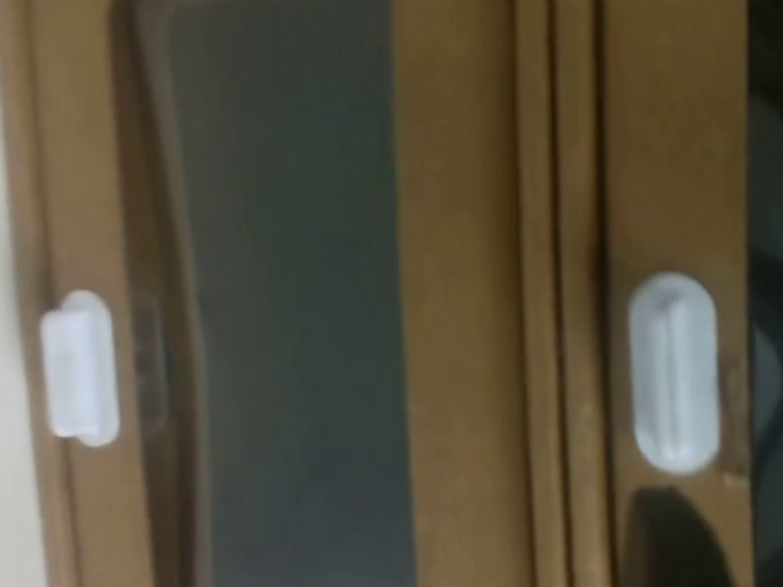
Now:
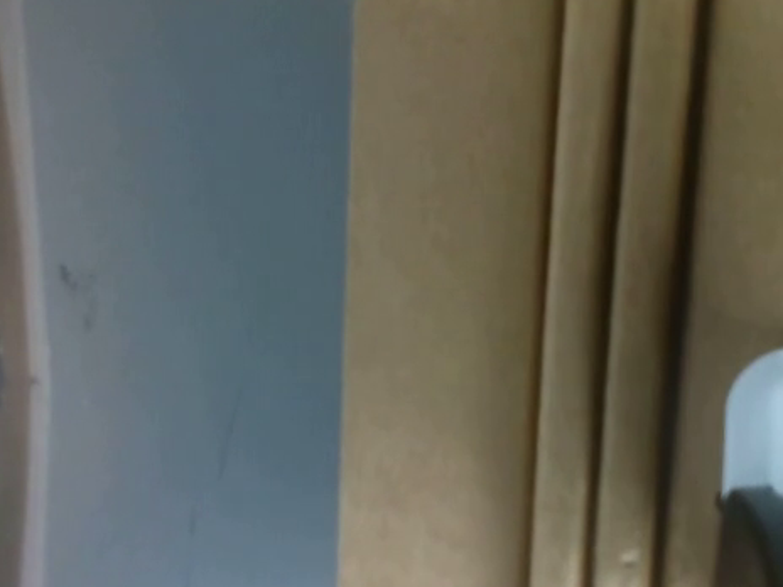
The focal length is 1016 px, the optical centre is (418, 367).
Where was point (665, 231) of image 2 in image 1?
[583, 209]
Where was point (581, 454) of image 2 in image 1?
[549, 350]
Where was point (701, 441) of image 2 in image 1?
[618, 332]
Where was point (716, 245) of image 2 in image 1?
[613, 214]
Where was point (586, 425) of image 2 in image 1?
[550, 332]
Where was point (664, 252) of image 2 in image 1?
[583, 221]
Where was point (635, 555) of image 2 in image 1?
[588, 408]
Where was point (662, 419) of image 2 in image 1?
[594, 322]
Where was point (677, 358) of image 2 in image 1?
[599, 284]
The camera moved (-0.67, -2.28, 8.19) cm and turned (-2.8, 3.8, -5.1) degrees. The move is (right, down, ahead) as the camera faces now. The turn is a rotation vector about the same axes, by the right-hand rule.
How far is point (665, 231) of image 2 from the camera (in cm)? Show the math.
Match in image 1: (583, 209)
Lens distortion: small
With the camera's turn undone = (583, 209) rotated by (2.8, -3.8, 5.1) degrees = (531, 172)
Shift in x = 531 − 665 = -134 px
Pixels from centre = 531 − 418 = 113 px
Depth = (focal length × move right − pixels from centre × move ahead) / shift = (1016 × (-0.67) − 113 × 8.19) / (-134) = (-680.72 − 925.47) / (-134) = -1606.19 / (-134) = 12.0 cm
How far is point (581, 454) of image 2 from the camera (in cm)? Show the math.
Match in image 1: (549, 350)
Lens distortion: small
With the camera's turn undone = (549, 350) rotated by (2.8, -3.8, 5.1) degrees = (484, 309)
Shift in y = 309 − 454 = -145 px
Pixels from centre = 309 − 367 = -58 px
Depth = (focal length × move down − pixels from centre × move ahead) / shift = (1016 × (-2.28) − (-58) × 8.19) / (-145) = (-2316.48 − (-475.02)) / (-145) = -1841.46 / (-145) = 12.7 cm
